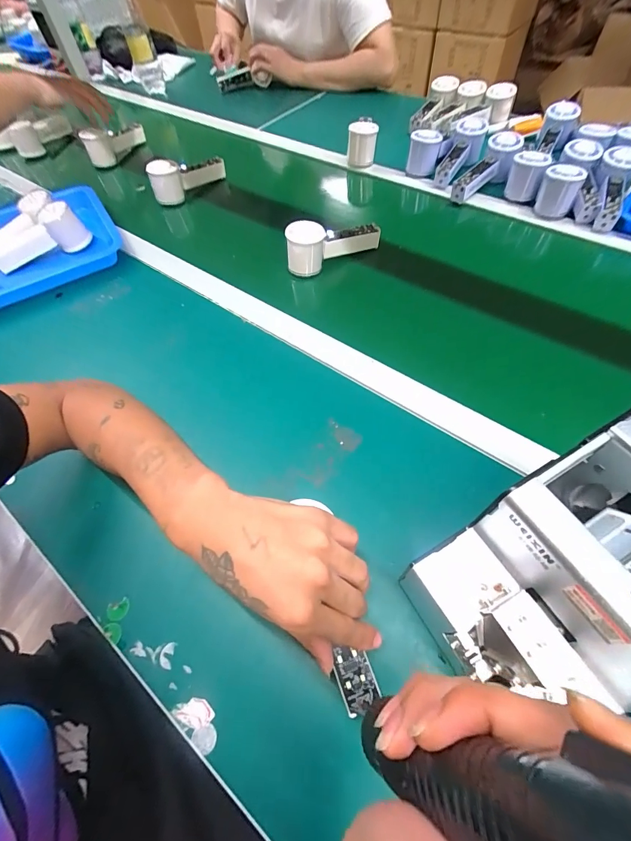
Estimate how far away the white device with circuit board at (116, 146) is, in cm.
82.5
